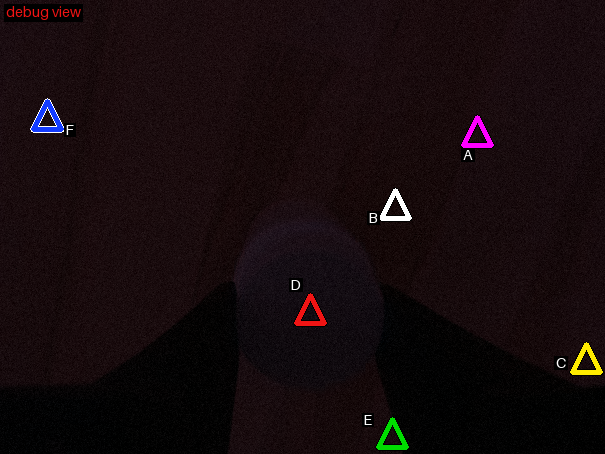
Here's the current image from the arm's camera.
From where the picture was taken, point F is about 6 in away.
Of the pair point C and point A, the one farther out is point C.
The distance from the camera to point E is 7 in.
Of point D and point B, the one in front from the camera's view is point D.
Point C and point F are 10 in apart.
